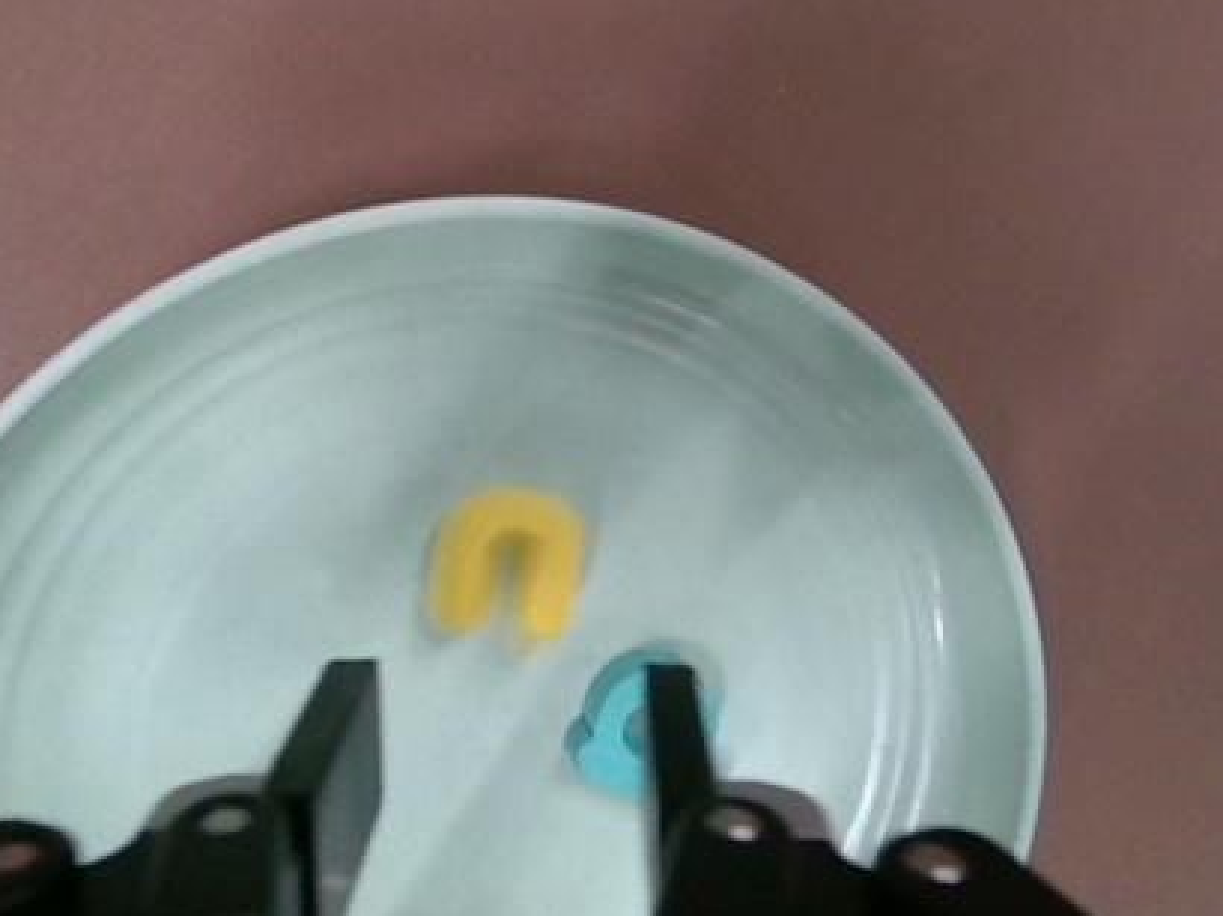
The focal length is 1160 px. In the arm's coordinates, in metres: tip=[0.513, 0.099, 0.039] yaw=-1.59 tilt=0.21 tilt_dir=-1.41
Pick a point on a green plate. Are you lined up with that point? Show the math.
Green plate: pixel (168, 487)
Going straight down, the gripper lands at: (479, 631)
Error right in the picture ≈ -0.051 m
Error up in the picture ≈ 0.030 m
Picture right, in the arm's axes = (cos(yaw), sin(yaw)) = (cos(-1.59), sin(-1.59)) = (-0.019, -1.000)
Picture up, in the arm's axes = (-sin(yaw), cos(yaw)) = (1.000, -0.019)
Move = error right × picture right + error up × picture up = -0.051 × (-0.019, -1.000) + 0.030 × (1.000, -0.019) = (0.031, 0.050) m
New position = tip + move = (0.513, 0.099) + (0.031, 0.050) = (0.544, 0.149) m
Distance to move = √(0.031² + 0.050²) = 0.059 m
Lined up (within 0.02 m)? 0.059 ≥ 0.02, so no
